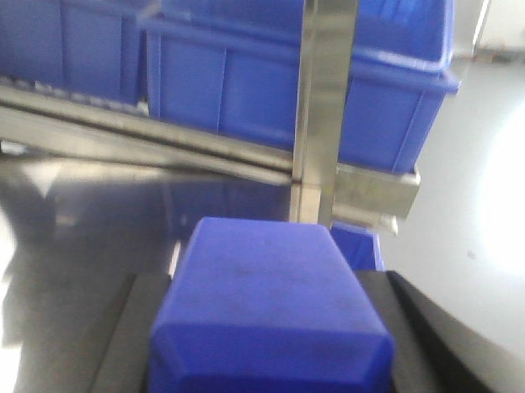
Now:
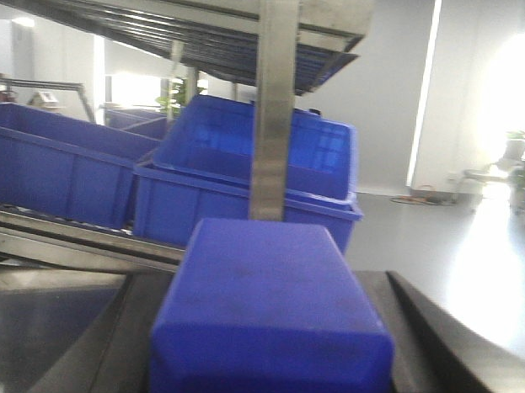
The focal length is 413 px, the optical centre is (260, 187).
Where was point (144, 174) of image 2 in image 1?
[152, 30]
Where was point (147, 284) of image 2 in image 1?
on the gripper
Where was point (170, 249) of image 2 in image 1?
[195, 136]
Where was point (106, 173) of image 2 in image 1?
[106, 29]
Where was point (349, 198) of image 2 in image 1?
[442, 60]
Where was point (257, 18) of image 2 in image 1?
out of view
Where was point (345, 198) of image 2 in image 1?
[431, 61]
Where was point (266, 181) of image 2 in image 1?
[325, 37]
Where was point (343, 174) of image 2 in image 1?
[428, 26]
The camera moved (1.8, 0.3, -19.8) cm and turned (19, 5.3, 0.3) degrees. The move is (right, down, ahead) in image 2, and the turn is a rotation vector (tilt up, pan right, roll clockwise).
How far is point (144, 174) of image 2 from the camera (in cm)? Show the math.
In image 1: (152, 30)
Lens distortion: small
Without the rotation = (152, 30) rotated by (-19, -5.3, -0.3) degrees = (118, 172)
Shift in x = 118 − 144 = -26 px
Pixels from centre = 118 − 260 = -142 px
Depth = (focal length × move right − pixels from centre × move ahead) ÷ shift = (413 × 1.8 − (-142) × (-19.8)) ÷ (-26) = (743.4 − 2811.6) ÷ (-26) = -2068.2 ÷ (-26) = 79.5 cm
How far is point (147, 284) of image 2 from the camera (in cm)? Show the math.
In image 1: it moves with the camera, so can't triangulate
Depth by eye ≈ 10.0 cm
